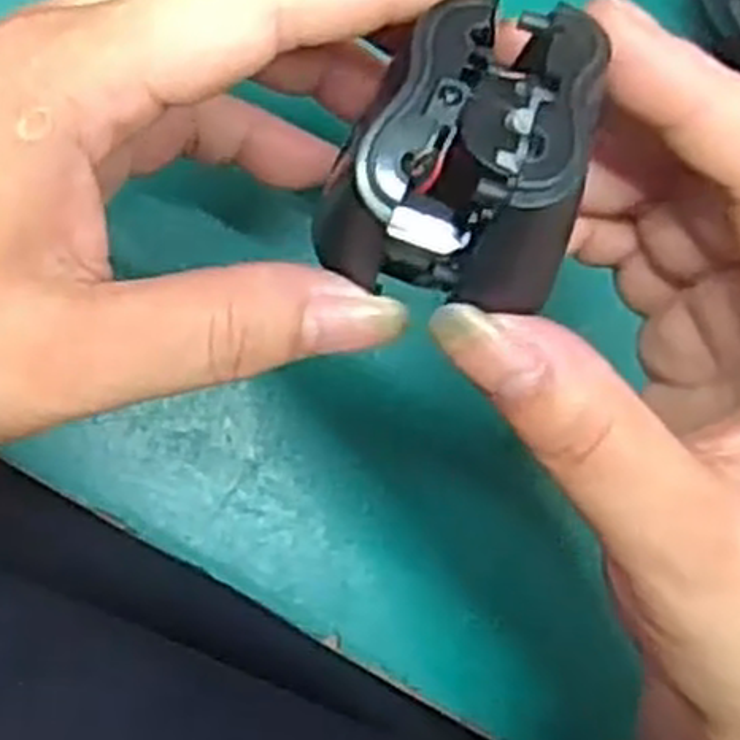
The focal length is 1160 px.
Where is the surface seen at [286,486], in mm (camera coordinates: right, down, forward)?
(-25, 33, 337)

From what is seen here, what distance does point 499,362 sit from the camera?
204 mm

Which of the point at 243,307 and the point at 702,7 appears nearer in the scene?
the point at 243,307

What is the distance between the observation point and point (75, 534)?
0.308 meters

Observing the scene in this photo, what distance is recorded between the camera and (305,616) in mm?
341

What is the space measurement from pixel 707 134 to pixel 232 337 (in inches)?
3.51

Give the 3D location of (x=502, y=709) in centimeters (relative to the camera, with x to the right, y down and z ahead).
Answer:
(3.6, 9.8, 35.8)

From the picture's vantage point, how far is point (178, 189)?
0.329 meters

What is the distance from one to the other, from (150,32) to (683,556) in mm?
128

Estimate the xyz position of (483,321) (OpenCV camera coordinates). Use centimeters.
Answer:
(1.8, -0.8, 20.1)

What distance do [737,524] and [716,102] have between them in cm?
7.2

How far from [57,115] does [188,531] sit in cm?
17.3

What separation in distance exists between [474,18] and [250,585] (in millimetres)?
193

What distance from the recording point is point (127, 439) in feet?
1.057

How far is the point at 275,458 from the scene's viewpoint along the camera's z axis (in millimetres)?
336

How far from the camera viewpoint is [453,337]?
20.1cm

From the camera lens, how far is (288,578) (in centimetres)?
33.8

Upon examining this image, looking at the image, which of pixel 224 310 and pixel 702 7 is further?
pixel 702 7

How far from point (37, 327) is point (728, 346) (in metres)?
0.143

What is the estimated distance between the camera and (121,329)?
0.189 meters
